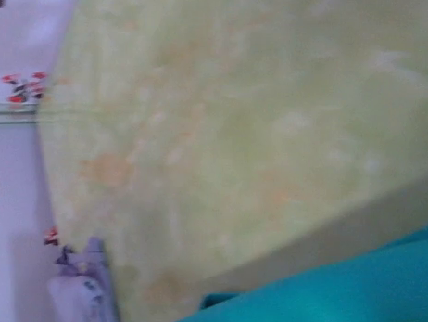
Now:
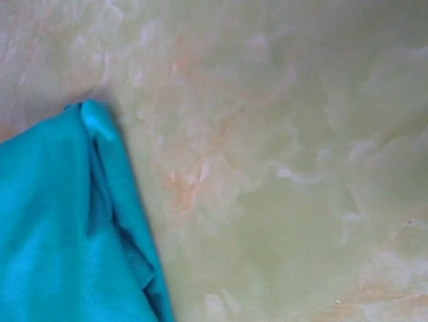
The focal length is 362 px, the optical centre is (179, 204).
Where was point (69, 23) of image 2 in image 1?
[275, 87]
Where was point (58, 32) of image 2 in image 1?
[249, 99]
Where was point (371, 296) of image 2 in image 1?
out of view
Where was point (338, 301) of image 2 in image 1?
out of view
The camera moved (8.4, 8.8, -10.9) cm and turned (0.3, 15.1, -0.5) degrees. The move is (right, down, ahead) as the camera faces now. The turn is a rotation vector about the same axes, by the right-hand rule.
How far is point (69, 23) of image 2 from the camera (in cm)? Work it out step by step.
Same point in image 1: (275, 87)
Lens distortion: small
Without the rotation = (275, 87) rotated by (-0.3, -15.1, 0.5) degrees = (178, 93)
Parallax in x = 178 − 69 = 109 px
Pixels from centre = 178 − 179 = -1 px
Depth = (focal length × move right − pixels from centre × move ahead) ÷ parallax = (362 × 8.4 − (-1) × (-10.9)) ÷ 109 = (3040.8 − 10.9) ÷ 109 = 3029.9 ÷ 109 = 27.8 cm
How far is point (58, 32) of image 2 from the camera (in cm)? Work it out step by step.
Same point in image 1: (249, 99)
Lens distortion: small
Without the rotation = (249, 99) rotated by (-0.3, -15.1, 0.5) degrees = (154, 103)
Parallax in x = 154 − 58 = 96 px
Pixels from centre = 154 − 179 = -25 px
Depth = (focal length × move right − pixels from centre × move ahead) ÷ parallax = (362 × 8.4 − (-25) × (-10.9)) ÷ 96 = (3040.8 − 272.5) ÷ 96 = 2768.3 ÷ 96 = 28.8 cm
